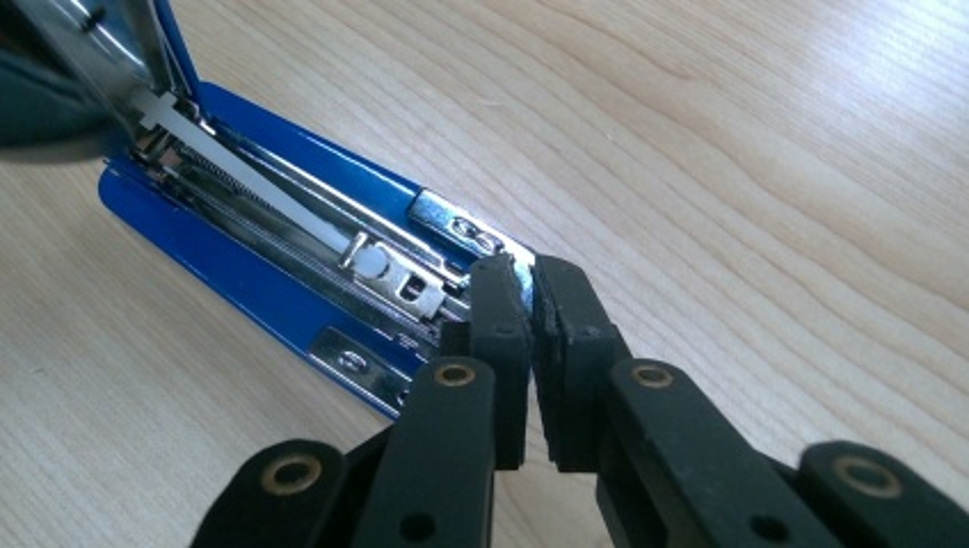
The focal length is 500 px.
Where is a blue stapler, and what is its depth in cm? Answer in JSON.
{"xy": [332, 245], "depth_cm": 11.1}
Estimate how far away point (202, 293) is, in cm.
14.2
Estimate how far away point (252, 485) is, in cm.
5.2
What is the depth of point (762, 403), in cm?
13.2
